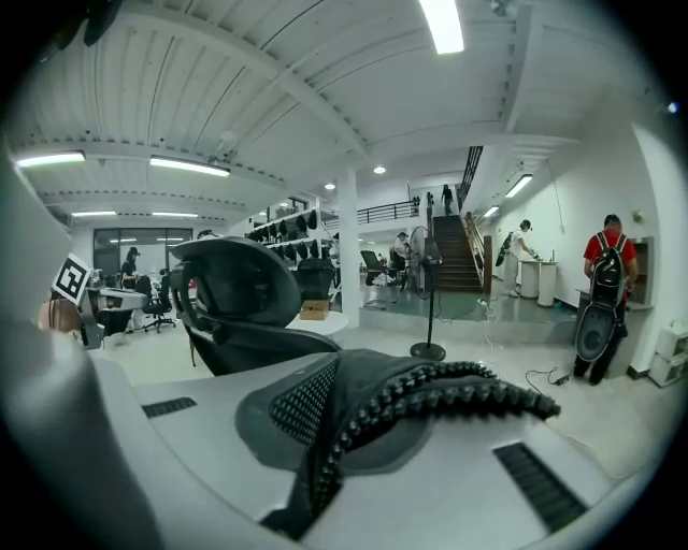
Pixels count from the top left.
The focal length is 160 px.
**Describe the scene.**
This is a wide fisheye view of a bright indoor workspace with white walls, a ribbed ceiling and strip lights. Black office chairs, tables and a standing fan are spread around, and a staircase leads to an upper level. Several people are around the room, including one in a red shirt wearing a backpack.

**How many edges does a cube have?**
A cube has 12 edges.

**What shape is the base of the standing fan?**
Round

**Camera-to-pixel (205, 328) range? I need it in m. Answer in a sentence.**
From where the picture was taken, pixel (205, 328) is about 0.247m away.

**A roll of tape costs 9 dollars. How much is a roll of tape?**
A roll of tape costs 9 dollars.

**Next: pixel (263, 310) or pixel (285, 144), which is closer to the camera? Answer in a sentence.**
When pixel (263, 310) and pixel (285, 144) are compared by distance to the camera, the closer is pixel (263, 310).

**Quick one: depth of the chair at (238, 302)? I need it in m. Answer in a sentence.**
The chair at (238, 302) lies at roughly 0.270m from the camera.

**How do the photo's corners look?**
Dark, with heavy vignetting

